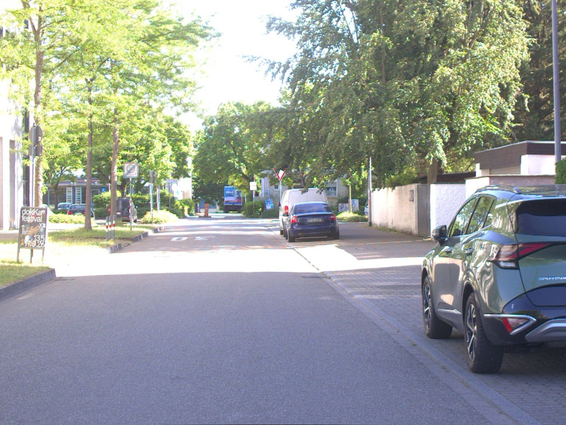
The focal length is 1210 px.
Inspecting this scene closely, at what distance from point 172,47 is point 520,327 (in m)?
42.2

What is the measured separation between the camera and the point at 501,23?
39236 millimetres

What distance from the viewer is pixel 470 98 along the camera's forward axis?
1525 inches

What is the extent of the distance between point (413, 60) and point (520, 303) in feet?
110

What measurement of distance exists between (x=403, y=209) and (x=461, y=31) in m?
11.9

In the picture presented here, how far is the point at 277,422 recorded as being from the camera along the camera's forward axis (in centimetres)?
825

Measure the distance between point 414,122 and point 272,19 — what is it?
275 inches

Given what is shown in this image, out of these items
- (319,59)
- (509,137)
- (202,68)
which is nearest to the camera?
(319,59)

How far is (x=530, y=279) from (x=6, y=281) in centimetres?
1221

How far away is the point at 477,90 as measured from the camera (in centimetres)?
3846

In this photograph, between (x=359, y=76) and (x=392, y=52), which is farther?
(x=392, y=52)

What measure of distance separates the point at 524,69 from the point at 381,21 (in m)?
5.74

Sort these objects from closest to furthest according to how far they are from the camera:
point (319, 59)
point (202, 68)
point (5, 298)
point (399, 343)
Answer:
point (399, 343) → point (5, 298) → point (319, 59) → point (202, 68)

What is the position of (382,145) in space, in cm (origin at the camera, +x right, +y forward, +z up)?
(318, 3870, 212)

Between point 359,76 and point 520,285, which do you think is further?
point 359,76

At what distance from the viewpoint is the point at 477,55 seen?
131 ft

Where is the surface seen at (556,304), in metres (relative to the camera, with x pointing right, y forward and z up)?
(2.20, 9.80, -0.73)

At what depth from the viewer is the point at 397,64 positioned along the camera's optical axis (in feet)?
137

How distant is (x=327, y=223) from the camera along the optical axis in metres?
42.4

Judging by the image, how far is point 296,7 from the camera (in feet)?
145

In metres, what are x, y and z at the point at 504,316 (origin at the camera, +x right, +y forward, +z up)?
(1.81, 9.95, -0.84)

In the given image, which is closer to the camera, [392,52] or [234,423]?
[234,423]

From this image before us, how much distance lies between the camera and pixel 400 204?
49291 millimetres
